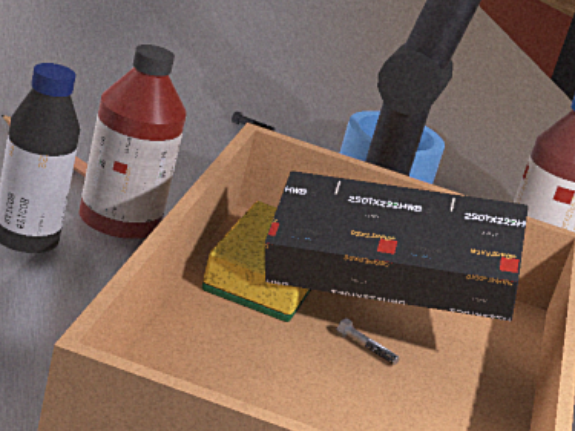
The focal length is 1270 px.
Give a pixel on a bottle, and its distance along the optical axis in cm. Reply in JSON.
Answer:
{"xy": [568, 166], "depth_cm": 107.5}

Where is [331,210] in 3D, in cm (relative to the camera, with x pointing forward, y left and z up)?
(93.6, -3.3, 0.3)

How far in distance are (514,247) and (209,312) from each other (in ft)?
0.743

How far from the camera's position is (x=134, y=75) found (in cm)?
97.1

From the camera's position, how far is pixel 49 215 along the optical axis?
37.18 inches

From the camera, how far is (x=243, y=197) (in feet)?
3.599

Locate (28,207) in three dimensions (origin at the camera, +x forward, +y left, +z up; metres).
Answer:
(0.935, 0.190, 0.006)

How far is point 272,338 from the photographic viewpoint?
92.4 cm

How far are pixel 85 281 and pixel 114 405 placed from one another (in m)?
0.221

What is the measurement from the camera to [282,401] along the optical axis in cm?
85.7

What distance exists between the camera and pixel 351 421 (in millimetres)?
856

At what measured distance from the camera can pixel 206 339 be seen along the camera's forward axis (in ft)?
2.957

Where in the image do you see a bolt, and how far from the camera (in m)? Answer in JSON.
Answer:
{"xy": [365, 341], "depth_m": 0.936}

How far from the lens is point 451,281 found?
0.893 meters
